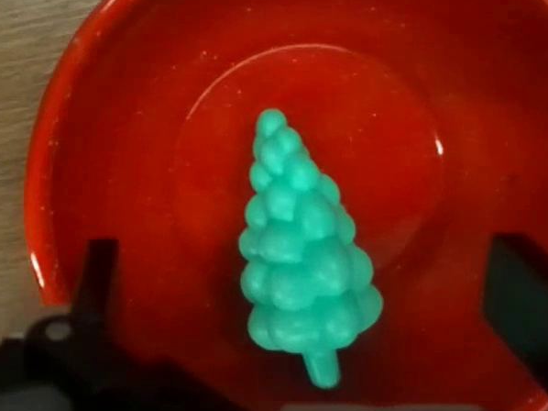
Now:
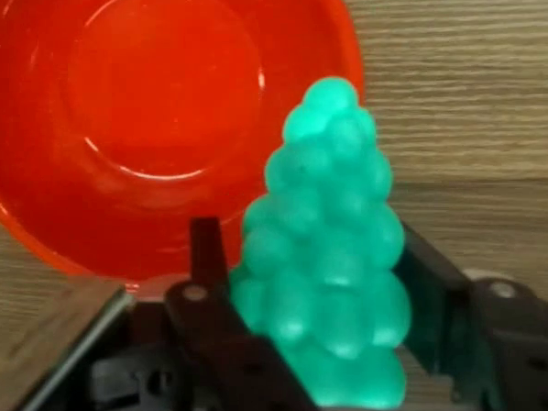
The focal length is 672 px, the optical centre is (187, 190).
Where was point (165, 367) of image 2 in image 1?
on the gripper
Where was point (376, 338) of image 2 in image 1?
moved
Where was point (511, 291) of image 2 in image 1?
on the gripper
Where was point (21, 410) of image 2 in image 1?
on the gripper
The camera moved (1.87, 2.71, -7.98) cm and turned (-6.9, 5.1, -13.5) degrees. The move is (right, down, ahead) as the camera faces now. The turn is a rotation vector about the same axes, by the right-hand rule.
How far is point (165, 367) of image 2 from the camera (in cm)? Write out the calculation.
Same point in image 1: it moves with the camera, so can't triangulate
Estimated depth ≈ 11.7 cm
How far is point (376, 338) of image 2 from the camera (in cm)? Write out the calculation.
Same point in image 1: it moved, so can't triangulate
Estimated depth ≈ 14.0 cm
